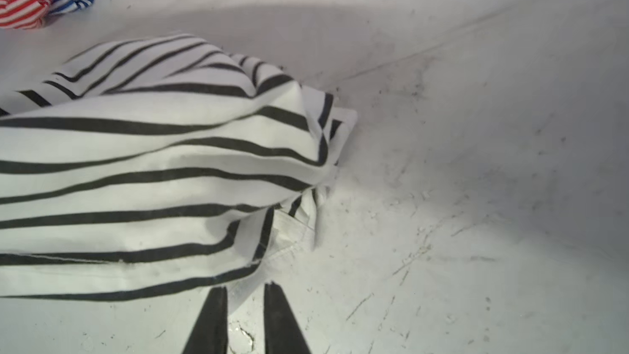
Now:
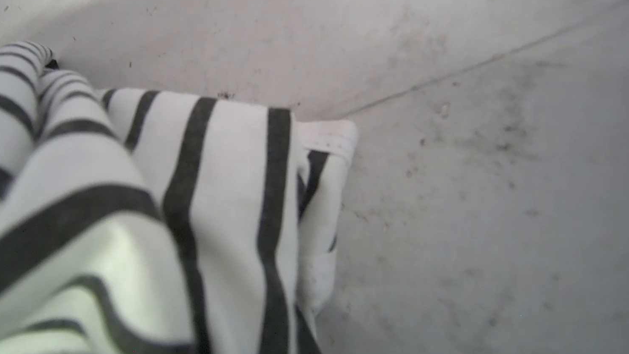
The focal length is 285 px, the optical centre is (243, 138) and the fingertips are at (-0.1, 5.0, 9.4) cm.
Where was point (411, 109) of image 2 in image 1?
[376, 76]
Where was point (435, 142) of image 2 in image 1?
[385, 92]
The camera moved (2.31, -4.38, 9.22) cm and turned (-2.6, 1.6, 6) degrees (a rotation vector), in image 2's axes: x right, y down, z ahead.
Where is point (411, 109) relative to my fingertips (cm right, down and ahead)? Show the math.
In image 1: (376, 76)
Lens distortion: small, but non-square pixels can throw off triangulation
Depth by eye: about 8.4 cm
Right of the camera = (x - centre x) * depth / focal length = (411 - 243) * 8.4 / 285 = 5.0 cm
Down from the camera = (y - centre y) * depth / focal length = (109 - 138) * 8.4 / 285 = -0.9 cm
From the fingertips = (right, down, depth) - fingertips = (5.0, -0.9, 8.4) - (-0.1, 5.0, 9.4) = (5.1, -5.9, -1.0) cm
Would closing now pinch that exact spot? no
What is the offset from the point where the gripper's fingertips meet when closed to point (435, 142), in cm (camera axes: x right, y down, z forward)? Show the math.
In image 1: (385, 92)
Lens distortion: small
With the camera's turn undone = (385, 92) rotated by (2.6, -1.6, -6) degrees = (370, 65)
Parallax in y = 65 - 142 = -77 px
Pixels from centre = 65 - 138 = -73 px
Depth = (focal length * move down - pixels from centre * move ahead) / parallax = (285 * (-4.38) - (-73) * 9.22) / (-77) = (-1248.3 - (-673.06)) / (-77) = -575.24 / (-77) = 7.5 cm
Right of the camera = (x - centre x) * depth / focal length = (435 - 243) * 7.5 / 285 = 5.1 cm
Down from the camera = (y - centre y) * depth / focal length = (142 - 138) * 7.5 / 285 = 0.1 cm
From the fingertips = (right, down, depth) - fingertips = (5.1, 0.1, 7.5) - (-0.1, 5.0, 9.4) = (5.2, -4.9, -1.9) cm
Would closing now pinch that exact spot? no
